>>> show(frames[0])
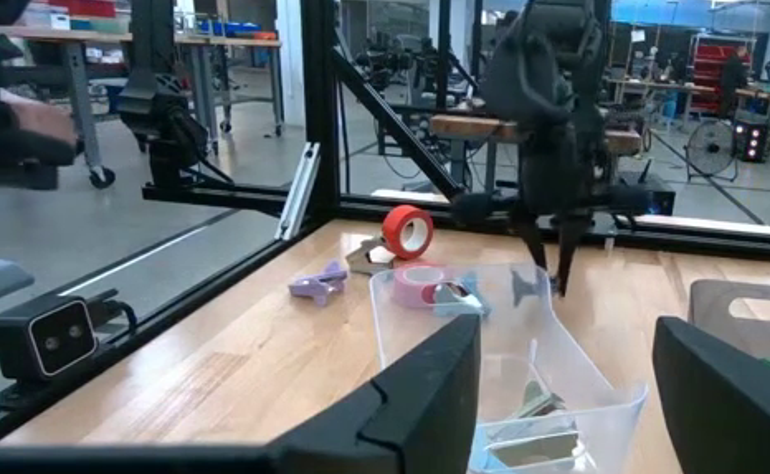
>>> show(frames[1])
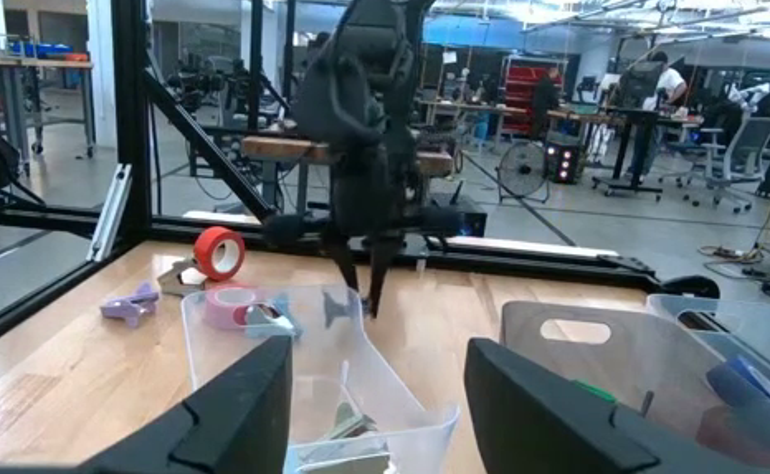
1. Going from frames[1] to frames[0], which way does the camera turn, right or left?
Left
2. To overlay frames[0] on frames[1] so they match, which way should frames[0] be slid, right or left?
Left
